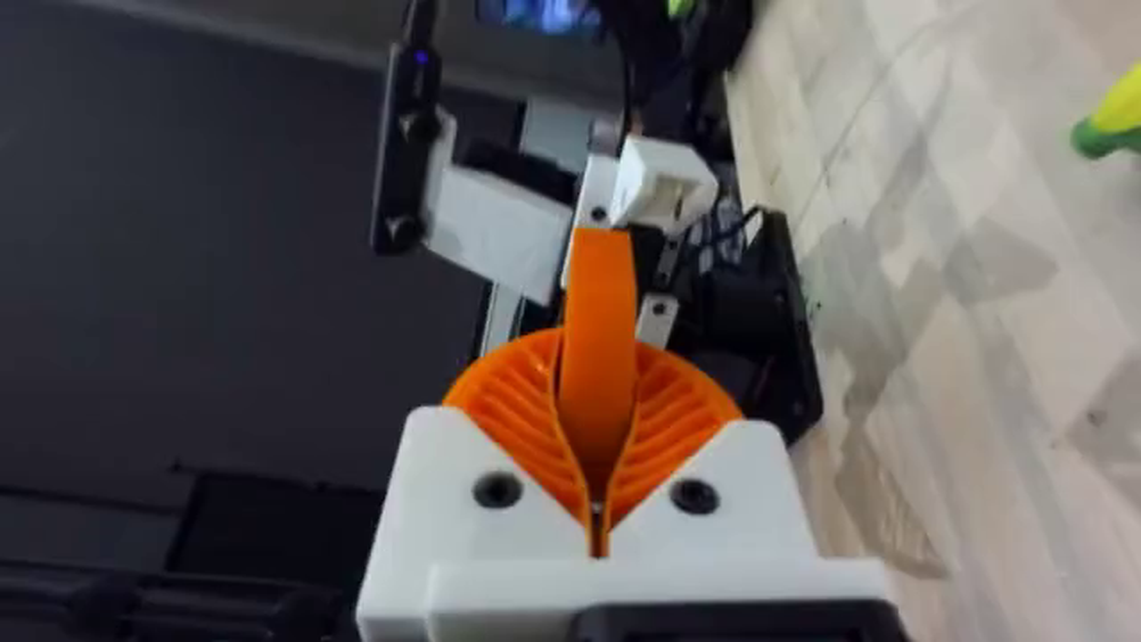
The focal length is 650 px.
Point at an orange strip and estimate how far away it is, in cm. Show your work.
Pixel: (601, 321)
Edge pixels: (560, 363), (635, 363)
Apparent size = 635 - 560 = 75 px
Real size: about 2.0 cm
Depth = focal length * real size / apparent size = 650 * 2.0 / 75 = 17.3 cm
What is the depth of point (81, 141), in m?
2.576
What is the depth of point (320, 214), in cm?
260.5
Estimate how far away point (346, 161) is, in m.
2.790
